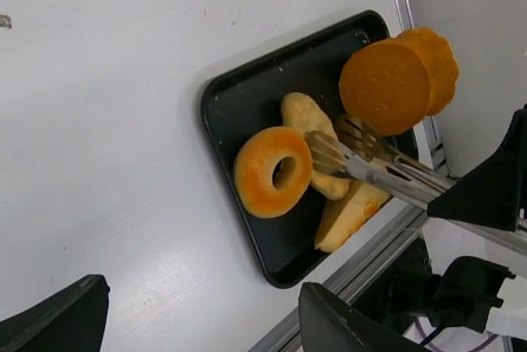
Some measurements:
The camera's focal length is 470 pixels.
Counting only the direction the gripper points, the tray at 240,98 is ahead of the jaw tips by 35 cm.
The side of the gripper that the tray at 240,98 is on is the right.
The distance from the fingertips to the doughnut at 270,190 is 34 cm.
